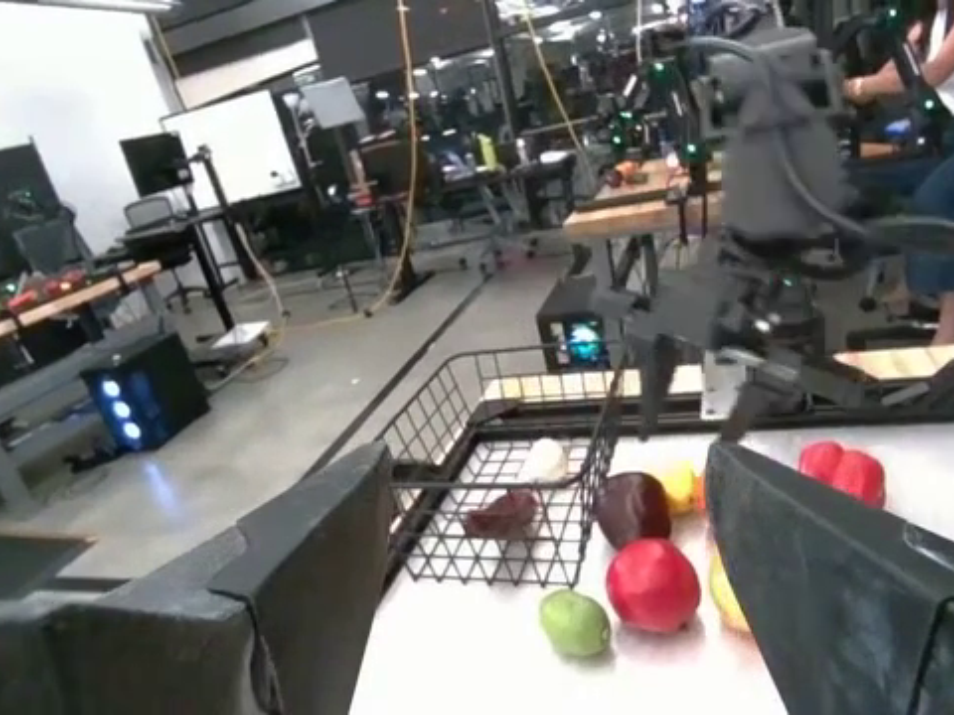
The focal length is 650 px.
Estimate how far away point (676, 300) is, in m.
0.394
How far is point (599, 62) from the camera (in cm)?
398.7
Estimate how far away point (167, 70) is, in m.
4.917
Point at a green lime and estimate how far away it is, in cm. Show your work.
Position in the image: (573, 616)
Edge pixels: (541, 623), (609, 623)
Size in pixels = 609 − 541 = 68 px
Actual size ≈ 5.0 cm
Depth = focal length × actual size ÷ size in pixels = 650 × 5.0 ÷ 68 = 47.8 cm
